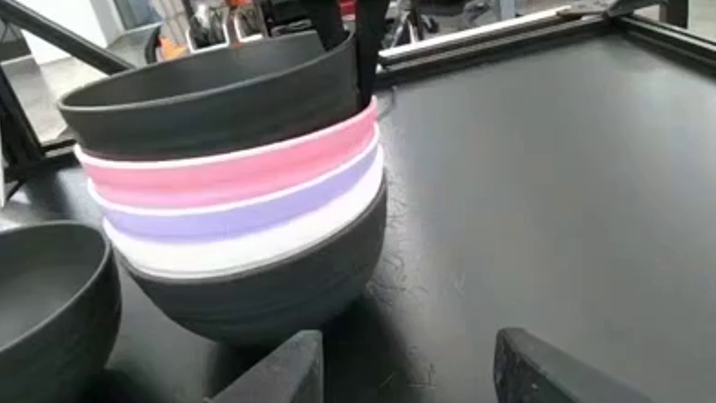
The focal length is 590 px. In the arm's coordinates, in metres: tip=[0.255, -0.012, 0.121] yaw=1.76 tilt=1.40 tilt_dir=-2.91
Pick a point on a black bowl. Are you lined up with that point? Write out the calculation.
Black bowl: at (222, 101)
Where the gripper would land if lowered straight down: below the image
Gap right in the image ≈ -0.056 m
Gap up in the image ≈ 0.136 m
Image right, in the arm's axes = (cos(yaw), sin(yaw)) = (cos(1.76), sin(1.76)) = (-0.188, 0.982)
Image up, in the arm's axes = (-sin(yaw), cos(yaw)) = (-0.982, -0.188)
Move = gap right × image right + gap up × image up = -0.056 × (-0.188, 0.982) + 0.136 × (-0.982, -0.188) = (-0.123, -0.081) m
New position = tip + move = (0.255, -0.012) + (-0.123, -0.081) = (0.132, -0.093) m
Distance to move = √((-0.123)² + (-0.081)²) = 0.147 m
Lined up (within 0.02 m)? 0.147 ≥ 0.02, so no
